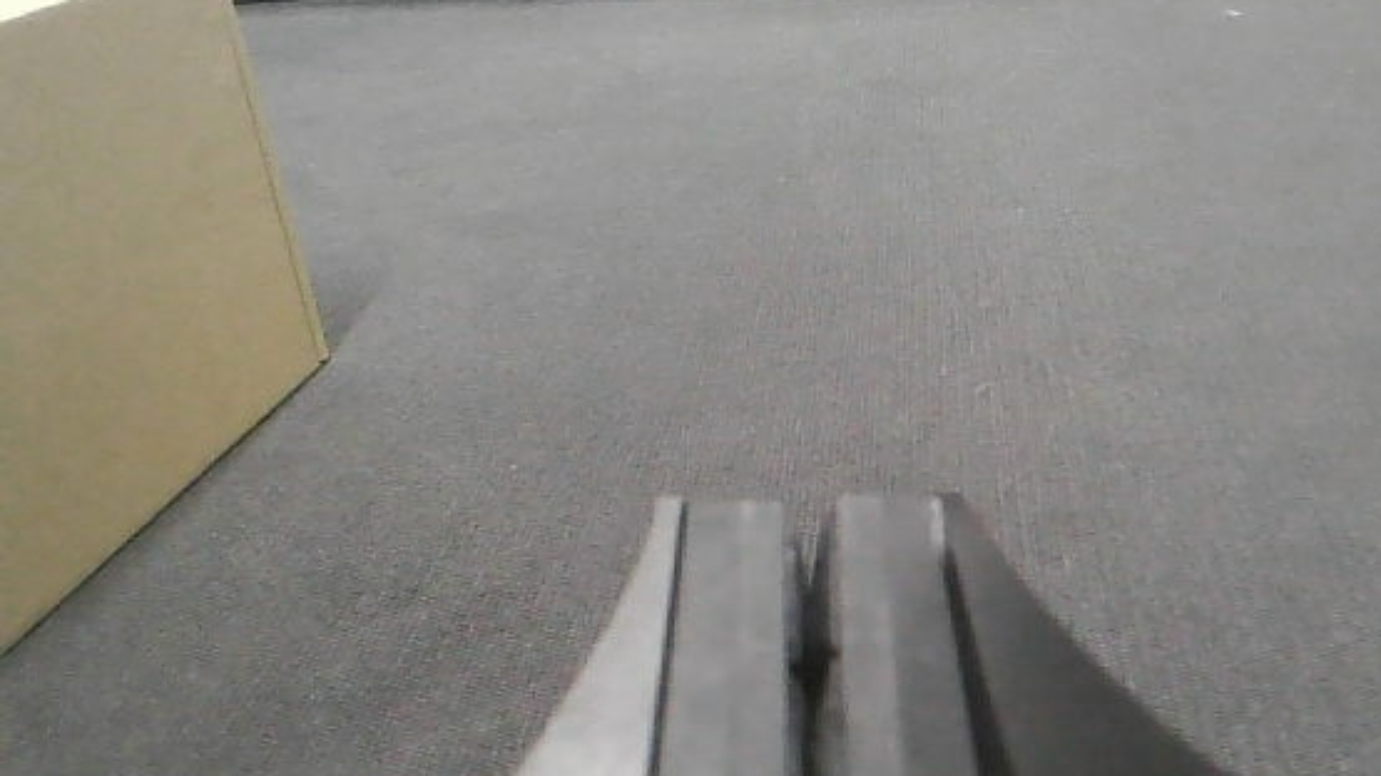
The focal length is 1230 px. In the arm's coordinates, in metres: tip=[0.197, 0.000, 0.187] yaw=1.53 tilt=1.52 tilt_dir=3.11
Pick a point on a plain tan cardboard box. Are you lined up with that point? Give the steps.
Plain tan cardboard box: pixel (158, 304)
Spot straight below the gripper: (796, 553)
Gap right in the picture ≈ -0.210 m
Gap up in the picture ≈ 0.252 m
Picture right, in the arm's axes = (cos(yaw), sin(yaw)) = (cos(1.53), sin(1.53)) = (0.041, 0.999)
Picture up, in the arm's axes = (-sin(yaw), cos(yaw)) = (-0.999, 0.041)
Move = gap right · picture right + gap up · picture up = -0.210 · (0.041, 0.999) + 0.252 · (-0.999, 0.041) = (-0.260, -0.199) m
Goal = tip + move = (0.197, 0.000) + (-0.260, -0.199) = (-0.063, -0.199) m
Distance to move = √((-0.260)² + (-0.199)²) = 0.327 m
Lined up (within 0.02 m)? 0.327 ≥ 0.02, so no
